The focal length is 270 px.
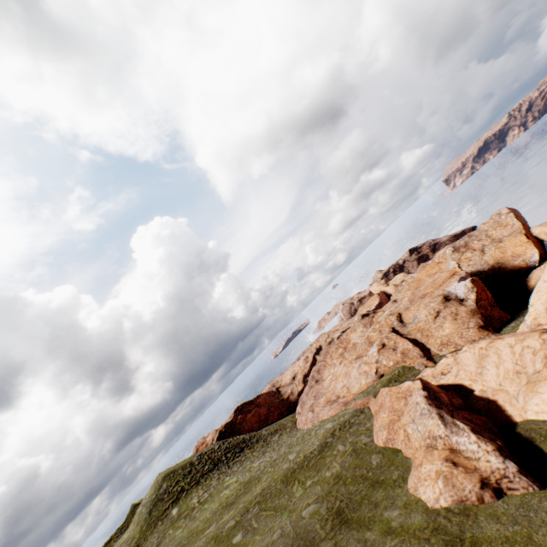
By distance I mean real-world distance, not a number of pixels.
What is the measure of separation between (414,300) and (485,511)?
40.7 meters

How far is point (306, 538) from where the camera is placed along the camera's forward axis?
14.5m

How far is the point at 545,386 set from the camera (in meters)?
15.0

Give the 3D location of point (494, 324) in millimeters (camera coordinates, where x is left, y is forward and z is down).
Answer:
(-25017, 30969, 5758)

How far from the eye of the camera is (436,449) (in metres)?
15.1

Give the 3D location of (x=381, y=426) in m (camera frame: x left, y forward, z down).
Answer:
(-8.68, 21.97, 12.32)

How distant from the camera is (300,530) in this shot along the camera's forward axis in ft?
50.1

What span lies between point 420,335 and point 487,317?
837 cm

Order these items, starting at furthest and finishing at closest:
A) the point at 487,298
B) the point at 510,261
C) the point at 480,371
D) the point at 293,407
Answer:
the point at 293,407 → the point at 510,261 → the point at 487,298 → the point at 480,371

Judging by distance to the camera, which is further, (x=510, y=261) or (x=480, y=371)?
(x=510, y=261)

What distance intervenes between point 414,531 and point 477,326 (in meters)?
25.5

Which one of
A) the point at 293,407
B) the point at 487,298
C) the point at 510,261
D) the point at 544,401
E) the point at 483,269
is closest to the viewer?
the point at 544,401

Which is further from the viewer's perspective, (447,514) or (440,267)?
(440,267)

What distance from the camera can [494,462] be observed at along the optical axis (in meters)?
12.4

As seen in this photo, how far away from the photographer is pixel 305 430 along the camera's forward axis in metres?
36.9

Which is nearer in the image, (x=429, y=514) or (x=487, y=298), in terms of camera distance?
(x=429, y=514)

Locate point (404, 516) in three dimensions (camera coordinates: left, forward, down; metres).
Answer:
(-6.25, 13.04, 11.59)

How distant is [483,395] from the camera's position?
728 inches

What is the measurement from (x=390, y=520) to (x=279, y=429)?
34.6 m

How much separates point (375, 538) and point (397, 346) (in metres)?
28.8

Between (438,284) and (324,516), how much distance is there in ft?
135

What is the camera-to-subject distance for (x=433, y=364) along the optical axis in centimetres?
3066

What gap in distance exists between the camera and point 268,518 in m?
19.5
